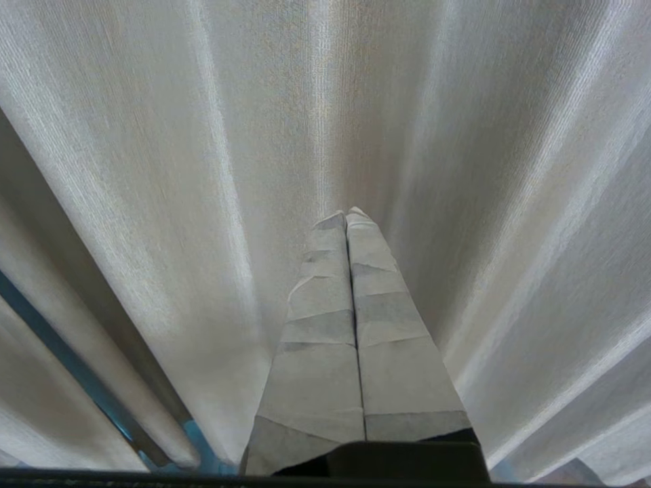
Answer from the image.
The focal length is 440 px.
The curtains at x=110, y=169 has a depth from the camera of 500 millimeters.
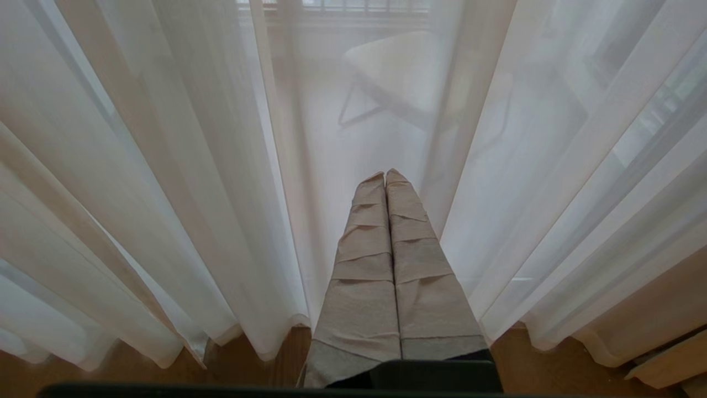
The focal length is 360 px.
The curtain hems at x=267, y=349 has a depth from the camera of 1003 millimeters.
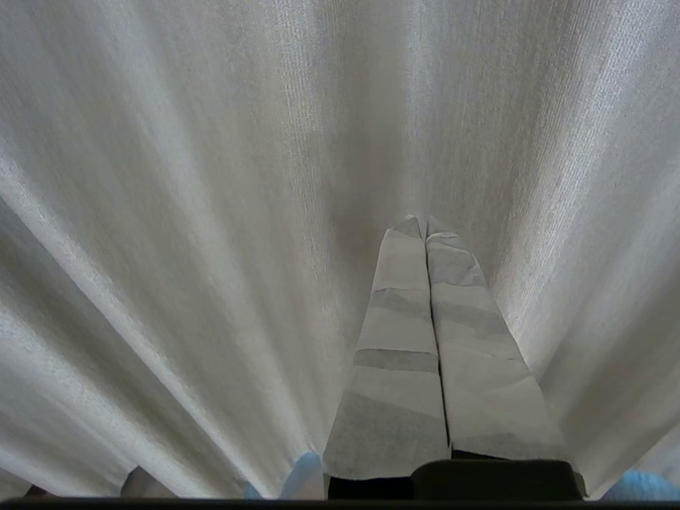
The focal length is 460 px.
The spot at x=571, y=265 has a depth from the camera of 342 millimeters.
